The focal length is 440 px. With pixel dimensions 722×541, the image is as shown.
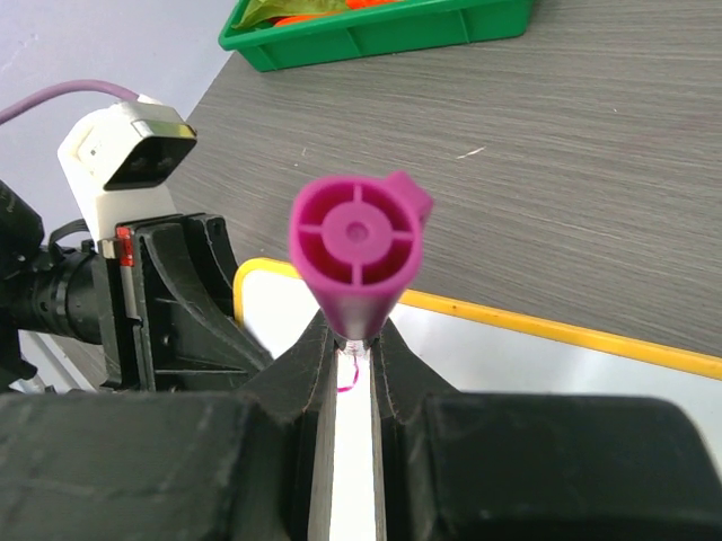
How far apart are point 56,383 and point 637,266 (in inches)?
22.98

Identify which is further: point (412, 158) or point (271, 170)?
point (271, 170)

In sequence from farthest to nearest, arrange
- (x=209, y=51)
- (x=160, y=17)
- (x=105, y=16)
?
1. (x=209, y=51)
2. (x=160, y=17)
3. (x=105, y=16)

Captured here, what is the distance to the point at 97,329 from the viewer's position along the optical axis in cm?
24.1

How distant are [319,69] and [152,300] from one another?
0.397m

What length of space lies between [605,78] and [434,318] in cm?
29.7

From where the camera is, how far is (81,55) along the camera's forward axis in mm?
524

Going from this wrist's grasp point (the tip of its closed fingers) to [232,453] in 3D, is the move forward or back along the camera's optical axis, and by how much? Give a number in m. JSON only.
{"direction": "back", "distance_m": 0.114}

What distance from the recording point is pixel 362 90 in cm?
47.2

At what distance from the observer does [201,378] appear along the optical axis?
8.87 inches

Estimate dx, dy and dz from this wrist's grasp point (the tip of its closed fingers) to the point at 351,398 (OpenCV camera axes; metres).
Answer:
(-0.003, 0.044, 0.062)

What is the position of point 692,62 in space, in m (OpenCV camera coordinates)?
(0.247, -0.155, 0.327)

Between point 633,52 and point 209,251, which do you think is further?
point 633,52

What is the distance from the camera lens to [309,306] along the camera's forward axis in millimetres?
214

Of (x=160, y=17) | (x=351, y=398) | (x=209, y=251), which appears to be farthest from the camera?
(x=160, y=17)

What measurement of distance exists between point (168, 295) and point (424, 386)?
0.181 m

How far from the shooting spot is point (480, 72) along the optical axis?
1.353ft

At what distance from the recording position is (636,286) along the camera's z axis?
28.4 cm

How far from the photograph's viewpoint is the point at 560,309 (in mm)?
299

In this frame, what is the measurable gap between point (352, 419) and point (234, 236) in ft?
1.014

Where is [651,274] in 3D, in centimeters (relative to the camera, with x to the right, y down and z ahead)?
(18.7, 0.3, 28.3)

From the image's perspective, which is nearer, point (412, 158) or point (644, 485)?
point (644, 485)

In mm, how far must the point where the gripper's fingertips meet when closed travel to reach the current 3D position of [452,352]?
52

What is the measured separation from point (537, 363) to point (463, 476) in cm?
14.4

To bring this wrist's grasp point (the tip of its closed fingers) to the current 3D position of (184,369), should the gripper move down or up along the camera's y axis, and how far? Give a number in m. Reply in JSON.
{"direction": "down", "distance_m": 0.033}

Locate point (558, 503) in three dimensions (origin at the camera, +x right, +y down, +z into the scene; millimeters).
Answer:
(13, 16, 30)

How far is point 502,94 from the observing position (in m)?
0.391
